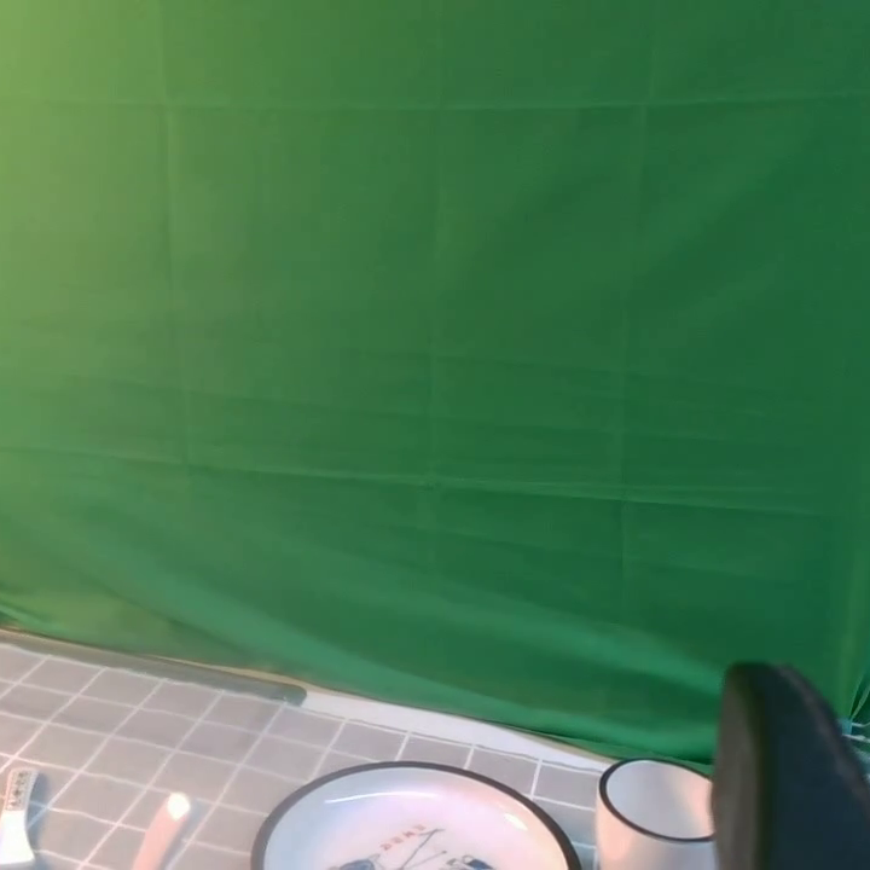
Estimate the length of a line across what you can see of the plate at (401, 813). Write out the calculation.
Physical size ≈ 17.0 cm
Edges: (270, 816), (546, 816)
Size in pixels = 546 - 270 = 276 px
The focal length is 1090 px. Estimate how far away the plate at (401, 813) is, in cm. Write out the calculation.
Distance = focal length × physical size / size in pixels = 1090 × 17.0 / 276 = 67.1 cm
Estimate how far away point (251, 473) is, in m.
0.807
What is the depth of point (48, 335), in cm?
81.0
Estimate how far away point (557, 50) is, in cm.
66.2
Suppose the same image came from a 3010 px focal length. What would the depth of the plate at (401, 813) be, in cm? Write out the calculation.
Distance = focal length × physical size / size in pixels = 3010 × 17.0 / 276 = 185.4 cm
